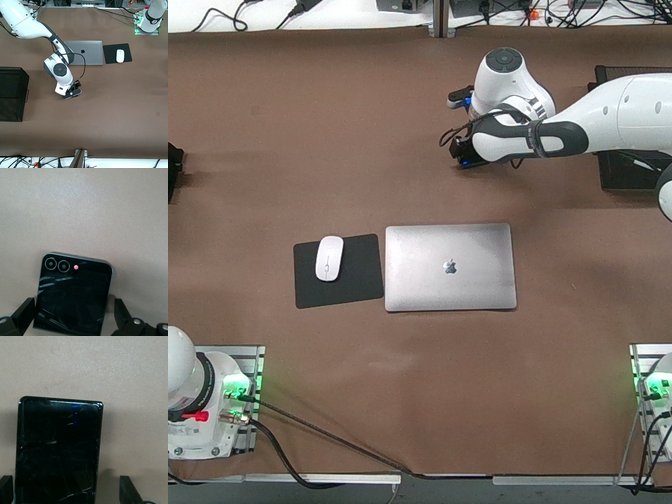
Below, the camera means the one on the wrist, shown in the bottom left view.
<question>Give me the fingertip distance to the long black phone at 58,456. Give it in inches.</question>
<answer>1.2</answer>
